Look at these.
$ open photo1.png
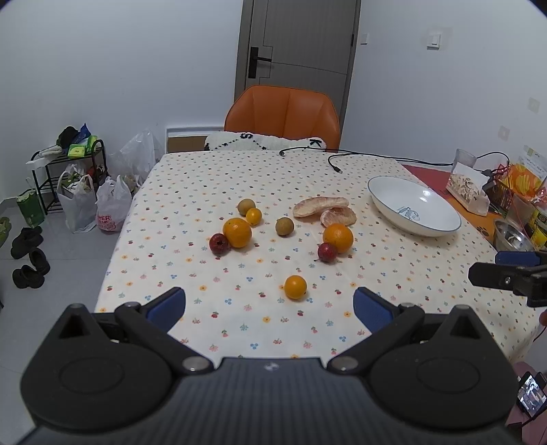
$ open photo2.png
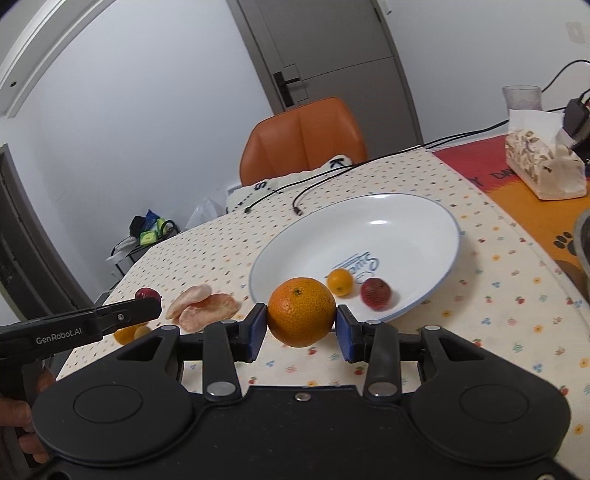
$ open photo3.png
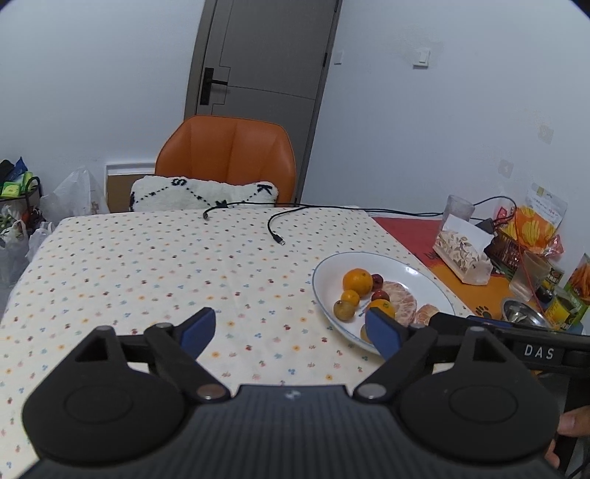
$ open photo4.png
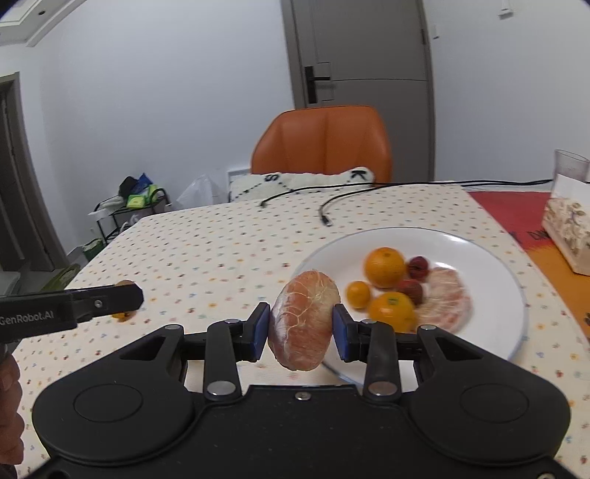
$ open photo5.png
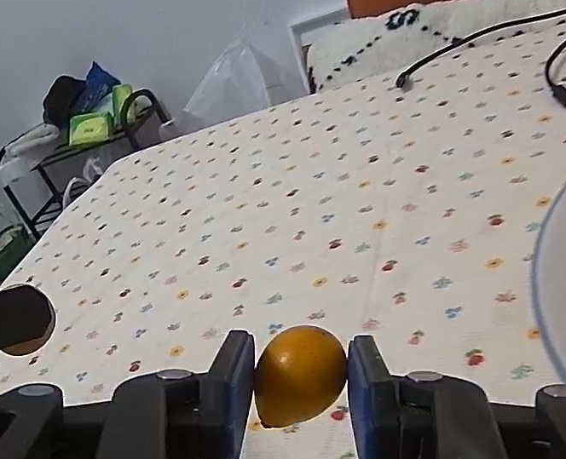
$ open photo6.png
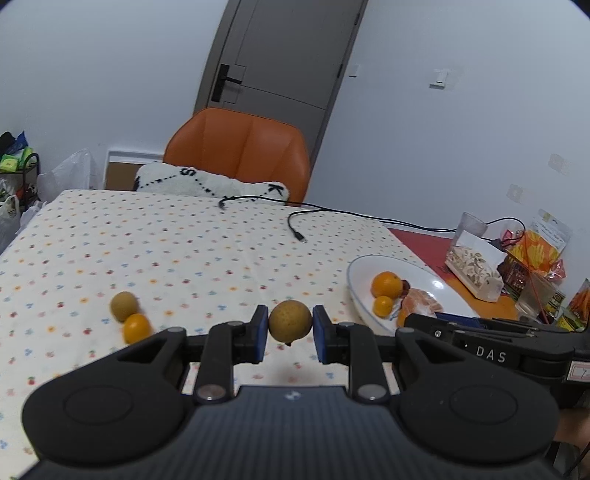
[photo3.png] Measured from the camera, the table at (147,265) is 360 millimetres away.
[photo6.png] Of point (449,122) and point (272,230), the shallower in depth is point (272,230).
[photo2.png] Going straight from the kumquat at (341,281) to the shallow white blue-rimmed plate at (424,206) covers 125 millimetres.
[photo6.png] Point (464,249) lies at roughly 541 millimetres from the camera.
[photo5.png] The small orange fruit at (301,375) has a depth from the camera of 126 millimetres.
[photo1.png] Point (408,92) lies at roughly 1166 millimetres from the camera.
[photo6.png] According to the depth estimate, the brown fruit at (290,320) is 146 millimetres from the camera.
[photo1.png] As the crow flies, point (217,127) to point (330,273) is 1694 millimetres.
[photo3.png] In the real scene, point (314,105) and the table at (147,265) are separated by 1725 millimetres, point to point.
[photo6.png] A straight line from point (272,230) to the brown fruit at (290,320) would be 329 millimetres long.
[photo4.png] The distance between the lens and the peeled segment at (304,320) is 122 millimetres.
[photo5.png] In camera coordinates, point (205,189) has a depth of 481 millimetres.
